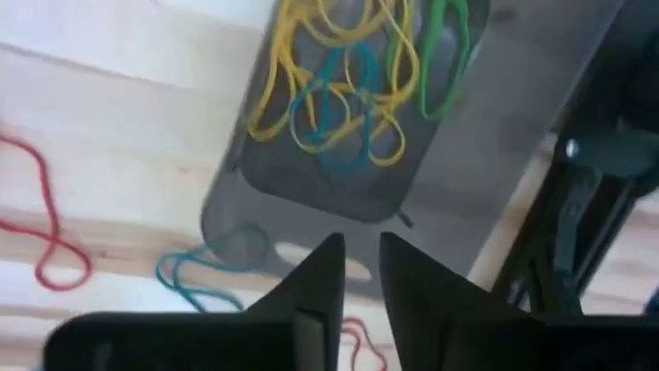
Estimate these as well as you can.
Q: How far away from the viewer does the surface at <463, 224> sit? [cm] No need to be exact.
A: 27
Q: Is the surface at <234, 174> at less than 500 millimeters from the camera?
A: Yes.
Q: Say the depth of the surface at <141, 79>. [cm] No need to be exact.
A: 19
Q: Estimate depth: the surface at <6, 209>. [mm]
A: 205
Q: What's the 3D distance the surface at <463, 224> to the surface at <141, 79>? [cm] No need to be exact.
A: 25
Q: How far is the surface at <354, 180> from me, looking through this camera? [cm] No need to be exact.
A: 24
